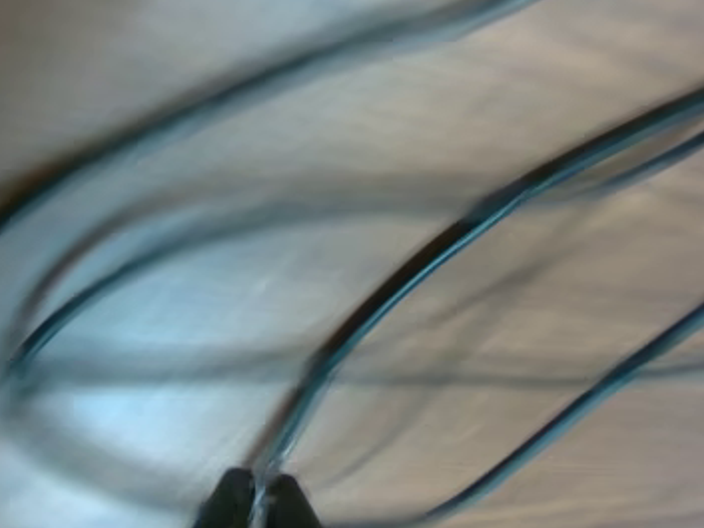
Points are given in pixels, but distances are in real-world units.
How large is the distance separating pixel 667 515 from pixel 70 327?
0.833ft

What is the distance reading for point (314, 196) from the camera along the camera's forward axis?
0.17 m

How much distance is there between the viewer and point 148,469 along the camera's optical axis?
0.19 meters

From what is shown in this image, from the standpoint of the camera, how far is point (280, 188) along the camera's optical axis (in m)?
0.16

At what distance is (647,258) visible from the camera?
0.691 ft

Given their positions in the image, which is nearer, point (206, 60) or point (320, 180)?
point (206, 60)

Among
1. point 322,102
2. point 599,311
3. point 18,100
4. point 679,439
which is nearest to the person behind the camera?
point 18,100

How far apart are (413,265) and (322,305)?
0.092ft

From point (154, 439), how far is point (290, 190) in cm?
8.7

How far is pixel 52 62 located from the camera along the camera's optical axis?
0.434ft

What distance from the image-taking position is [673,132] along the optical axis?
190 millimetres

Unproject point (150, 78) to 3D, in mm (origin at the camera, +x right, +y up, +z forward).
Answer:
(-45, 41, 140)

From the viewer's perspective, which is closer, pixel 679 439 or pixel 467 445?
pixel 467 445

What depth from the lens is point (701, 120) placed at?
0.626ft

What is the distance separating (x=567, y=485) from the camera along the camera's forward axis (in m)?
0.26

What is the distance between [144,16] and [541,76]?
98 mm

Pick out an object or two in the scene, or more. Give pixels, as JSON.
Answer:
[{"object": "single thin strand", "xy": [419, 264]}]

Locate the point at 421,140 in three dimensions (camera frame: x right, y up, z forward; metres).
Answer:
(0.017, 0.031, 0.168)
